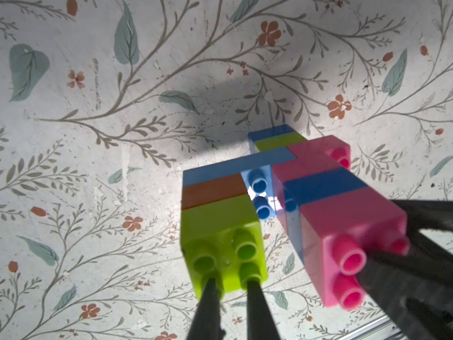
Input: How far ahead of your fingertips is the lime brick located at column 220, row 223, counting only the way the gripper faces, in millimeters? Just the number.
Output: 13
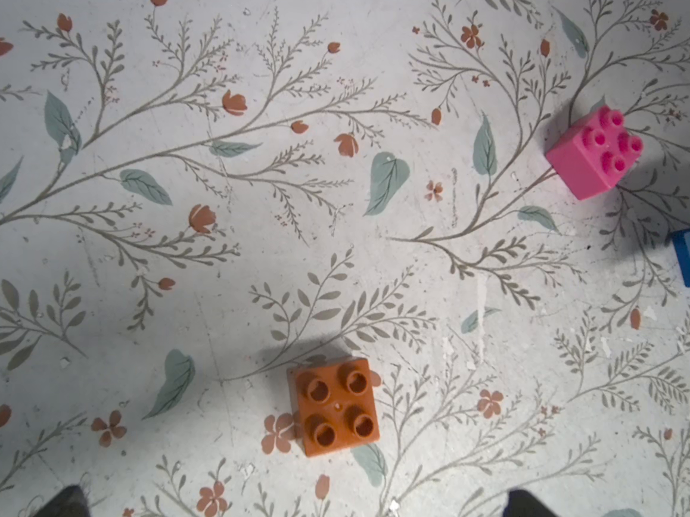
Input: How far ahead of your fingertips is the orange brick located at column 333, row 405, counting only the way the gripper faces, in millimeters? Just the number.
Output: 60
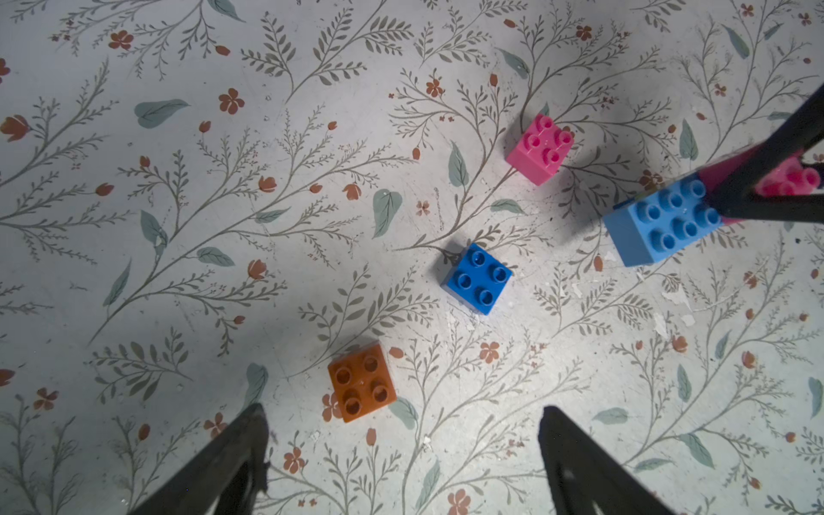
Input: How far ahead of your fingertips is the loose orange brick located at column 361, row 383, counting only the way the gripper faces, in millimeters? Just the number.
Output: 54
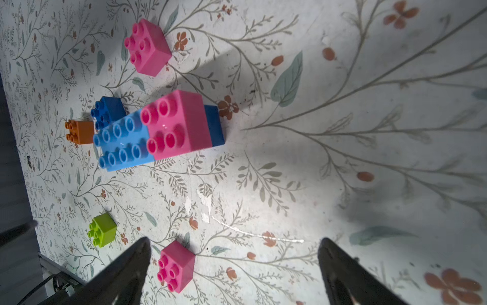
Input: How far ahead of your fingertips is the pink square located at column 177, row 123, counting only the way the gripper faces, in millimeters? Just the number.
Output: 26
